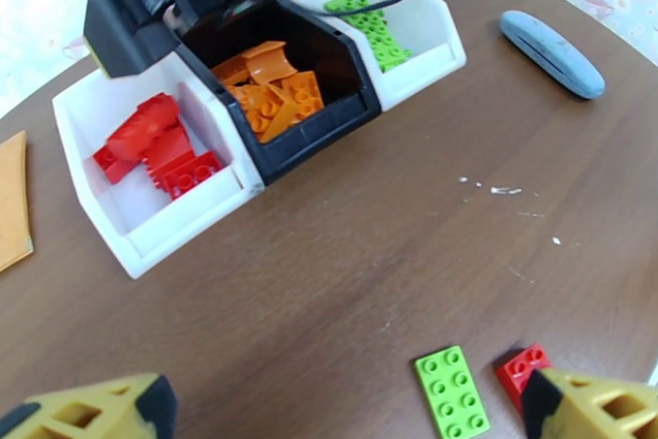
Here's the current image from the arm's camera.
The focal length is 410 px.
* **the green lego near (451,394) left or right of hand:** right
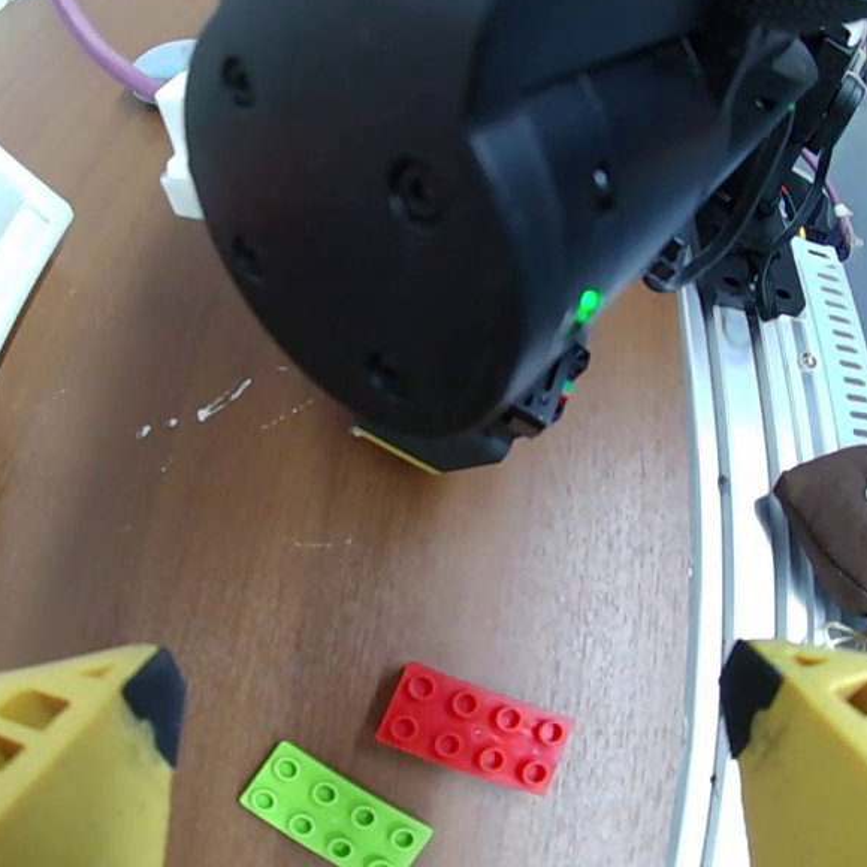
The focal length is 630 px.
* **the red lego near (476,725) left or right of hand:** right
